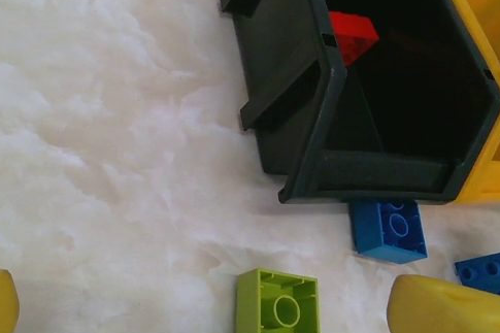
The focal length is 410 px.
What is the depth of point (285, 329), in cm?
17.8
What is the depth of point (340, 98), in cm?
28.3
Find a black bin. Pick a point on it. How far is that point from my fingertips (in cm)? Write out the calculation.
Where the fingertips would meet: pixel (202, 293), depth ≈ 9.4 cm
Black bin: pixel (393, 126), depth ≈ 27.0 cm
Forward = object depth - fingertip depth = 27.0 - 9.4 = 17.6 cm
Right of the fingertips ≈ 12.9 cm
Down from the fingertips ≈ -4.7 cm
Distance = √(forward² + right² + down²) = √(17.6² + 12.9² + (-4.7)²) = 22.3 cm
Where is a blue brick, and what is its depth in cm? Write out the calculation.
Position in the image: (388, 234)
Opposite edges: (354, 236), (420, 227)
Apparent size = √((420 - 354)² + (236 - 227)²) = 67 px
Actual size ≈ 3.8 cm
Distance = focal length × actual size / apparent size = 410 × 3.8 / 67 = 23.3 cm
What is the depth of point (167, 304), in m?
0.178
